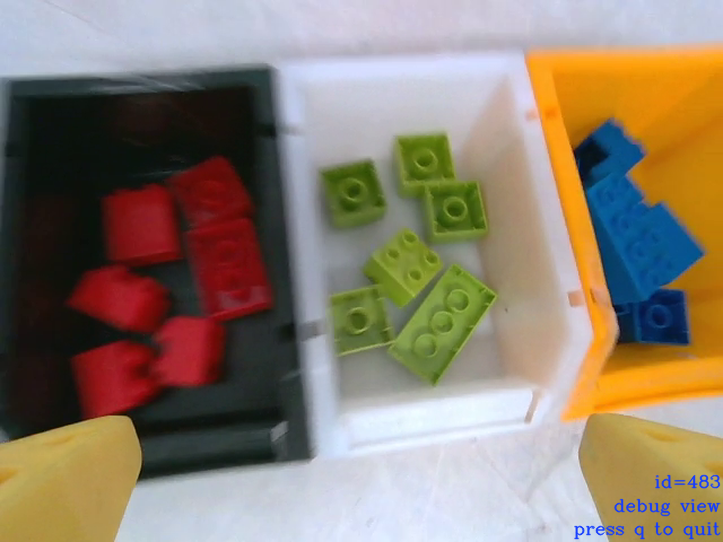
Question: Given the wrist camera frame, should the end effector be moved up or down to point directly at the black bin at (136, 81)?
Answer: up

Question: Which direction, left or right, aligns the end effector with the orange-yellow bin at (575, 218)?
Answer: right

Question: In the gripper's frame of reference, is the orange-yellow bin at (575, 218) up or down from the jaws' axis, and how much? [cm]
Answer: up by 0.8 centimeters

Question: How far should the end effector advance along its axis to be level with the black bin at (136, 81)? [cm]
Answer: 14.6 centimeters

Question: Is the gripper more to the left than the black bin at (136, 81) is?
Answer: no

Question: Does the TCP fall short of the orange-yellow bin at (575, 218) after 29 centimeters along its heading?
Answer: no

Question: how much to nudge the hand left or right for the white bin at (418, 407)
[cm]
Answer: right by 2.9 centimeters

